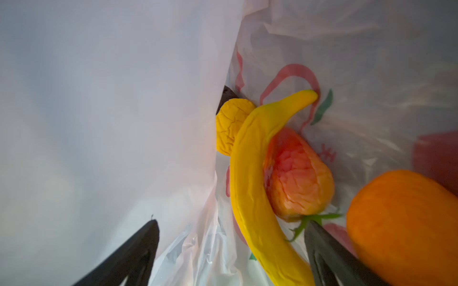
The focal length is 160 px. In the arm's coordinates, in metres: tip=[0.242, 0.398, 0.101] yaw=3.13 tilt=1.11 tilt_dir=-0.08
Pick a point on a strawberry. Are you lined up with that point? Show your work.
Strawberry: at (300, 173)
Where the gripper would land if lowered vertically: (272, 212)
Error right in the picture ≈ -0.002 m
Error up in the picture ≈ 0.021 m
Picture right, in the arm's axes = (cos(yaw), sin(yaw)) = (cos(3.13), sin(3.13)) = (-1.000, 0.012)
Picture up, in the arm's axes = (-sin(yaw), cos(yaw)) = (-0.012, -1.000)
Move = error right * picture right + error up * picture up = -0.002 * (-1.000, 0.012) + 0.021 * (-0.012, -1.000) = (0.002, -0.021) m
New position = tip + move = (0.242, 0.398) + (0.002, -0.021) = (0.244, 0.377) m
Distance to move = sqrt(0.002^2 + (-0.021)^2) = 0.021 m
Lined up (within 0.02 m)? 0.021 >= 0.02, so no
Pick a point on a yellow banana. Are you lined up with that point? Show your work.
Yellow banana: at (253, 173)
Where the gripper would land if lowered vertically: (272, 212)
Error right in the picture ≈ -0.017 m
Error up in the picture ≈ 0.020 m
Picture right, in the arm's axes = (cos(yaw), sin(yaw)) = (cos(3.13), sin(3.13)) = (-1.000, 0.012)
Picture up, in the arm's axes = (-sin(yaw), cos(yaw)) = (-0.012, -1.000)
Move = error right * picture right + error up * picture up = -0.017 * (-1.000, 0.012) + 0.020 * (-0.012, -1.000) = (0.017, -0.020) m
New position = tip + move = (0.242, 0.398) + (0.017, -0.020) = (0.259, 0.378) m
Distance to move = sqrt(0.017^2 + (-0.020)^2) = 0.026 m
Lined up (within 0.02 m)? 0.026 >= 0.02, so no
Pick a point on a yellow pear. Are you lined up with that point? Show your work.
Yellow pear: at (230, 124)
Where the gripper would land if lowered vertically: (272, 212)
Error right in the picture ≈ -0.082 m
Error up in the picture ≈ 0.032 m
Picture right, in the arm's axes = (cos(yaw), sin(yaw)) = (cos(3.13), sin(3.13)) = (-1.000, 0.012)
Picture up, in the arm's axes = (-sin(yaw), cos(yaw)) = (-0.012, -1.000)
Move = error right * picture right + error up * picture up = -0.082 * (-1.000, 0.012) + 0.032 * (-0.012, -1.000) = (0.082, -0.033) m
New position = tip + move = (0.242, 0.398) + (0.082, -0.033) = (0.324, 0.365) m
Distance to move = sqrt(0.082^2 + (-0.033)^2) = 0.088 m
Lined up (within 0.02 m)? 0.088 >= 0.02, so no
